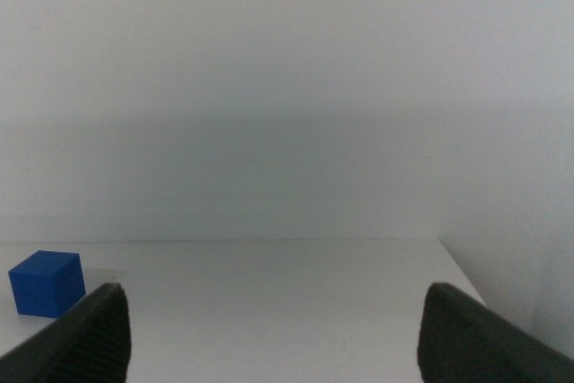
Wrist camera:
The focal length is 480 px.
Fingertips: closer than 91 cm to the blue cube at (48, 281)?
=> Yes
